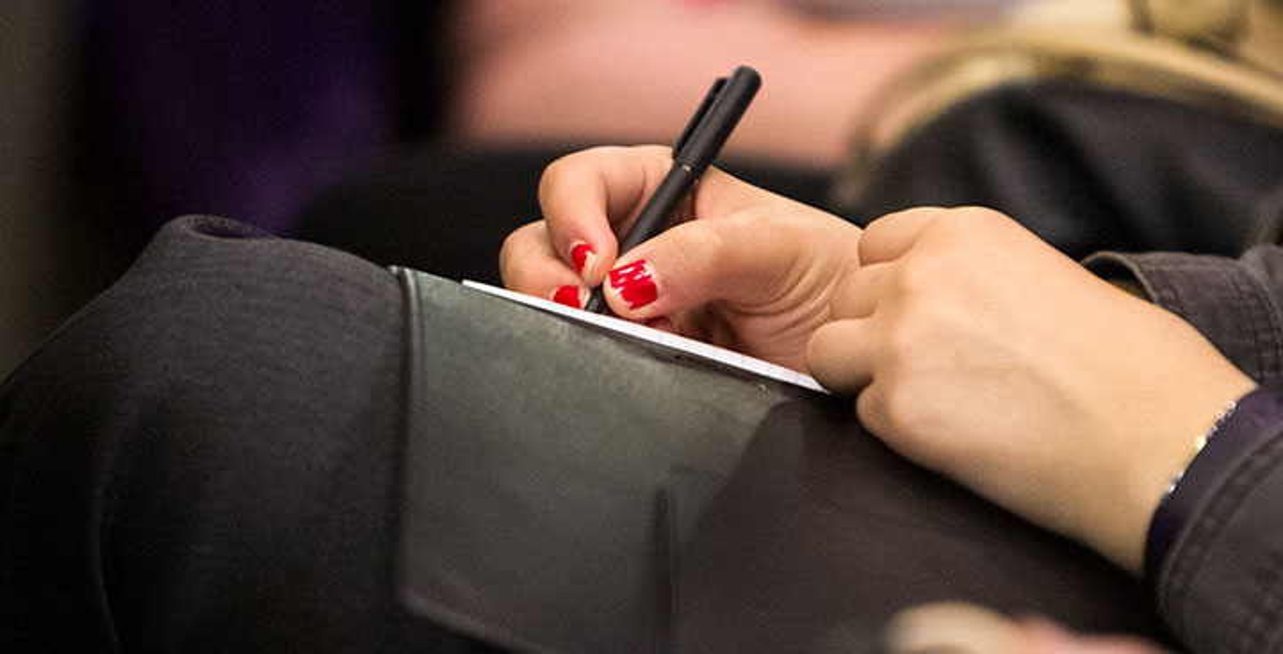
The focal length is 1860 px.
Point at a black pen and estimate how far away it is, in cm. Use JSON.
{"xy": [690, 159], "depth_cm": 55.4}
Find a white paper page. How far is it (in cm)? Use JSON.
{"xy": [660, 337], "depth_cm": 48.1}
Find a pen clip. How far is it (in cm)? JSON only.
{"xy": [699, 116], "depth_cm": 57.1}
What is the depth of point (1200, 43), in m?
0.73
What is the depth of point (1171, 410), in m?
0.45
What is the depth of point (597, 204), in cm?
55.3
